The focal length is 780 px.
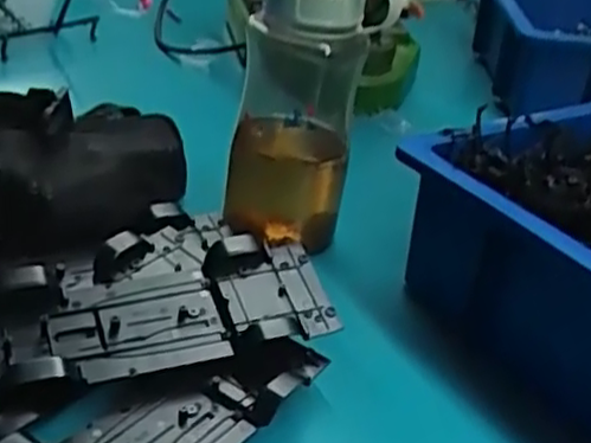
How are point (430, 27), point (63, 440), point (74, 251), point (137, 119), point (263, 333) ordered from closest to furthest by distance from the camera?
1. point (63, 440)
2. point (263, 333)
3. point (74, 251)
4. point (137, 119)
5. point (430, 27)

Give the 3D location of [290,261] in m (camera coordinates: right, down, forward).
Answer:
(-0.003, 0.025, 0.500)

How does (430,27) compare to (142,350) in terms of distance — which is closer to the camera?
(142,350)

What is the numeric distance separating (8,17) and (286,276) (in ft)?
1.840

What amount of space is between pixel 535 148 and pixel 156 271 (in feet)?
0.886

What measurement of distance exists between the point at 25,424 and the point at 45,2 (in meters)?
0.623

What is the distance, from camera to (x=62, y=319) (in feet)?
1.445

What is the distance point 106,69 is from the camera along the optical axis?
0.937 meters

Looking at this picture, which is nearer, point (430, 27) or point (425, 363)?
point (425, 363)

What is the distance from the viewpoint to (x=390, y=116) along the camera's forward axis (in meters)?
0.871

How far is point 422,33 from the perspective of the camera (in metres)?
0.988

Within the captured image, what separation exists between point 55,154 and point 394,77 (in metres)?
0.431

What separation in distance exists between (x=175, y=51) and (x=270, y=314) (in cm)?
55.5

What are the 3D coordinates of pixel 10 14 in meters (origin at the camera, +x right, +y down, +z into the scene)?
(-0.319, -0.231, 0.868)

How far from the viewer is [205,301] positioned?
46.9 centimetres

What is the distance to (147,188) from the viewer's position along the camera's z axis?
55.9 centimetres

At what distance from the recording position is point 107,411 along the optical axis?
41.5 cm

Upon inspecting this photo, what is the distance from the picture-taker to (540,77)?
0.865 m

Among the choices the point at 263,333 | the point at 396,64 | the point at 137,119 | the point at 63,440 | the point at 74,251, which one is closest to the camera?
the point at 63,440

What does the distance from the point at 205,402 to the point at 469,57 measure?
2.578ft

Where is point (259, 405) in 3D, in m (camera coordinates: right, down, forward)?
(-0.019, 0.099, 0.423)

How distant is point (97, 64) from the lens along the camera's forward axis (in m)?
0.926

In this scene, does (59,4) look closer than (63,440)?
No
